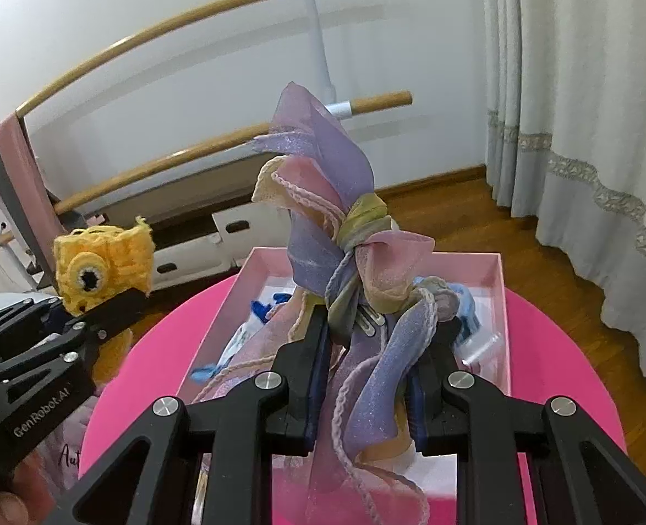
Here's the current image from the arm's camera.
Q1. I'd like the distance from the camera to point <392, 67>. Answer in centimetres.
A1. 123.9 cm

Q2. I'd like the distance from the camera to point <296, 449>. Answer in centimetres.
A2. 7.0 cm

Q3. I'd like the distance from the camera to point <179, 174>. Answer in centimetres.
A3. 141.5 cm

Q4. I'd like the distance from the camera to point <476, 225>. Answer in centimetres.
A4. 140.0 cm

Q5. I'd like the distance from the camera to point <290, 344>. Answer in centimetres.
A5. 9.7 cm

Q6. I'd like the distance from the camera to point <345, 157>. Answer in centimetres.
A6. 10.3 cm

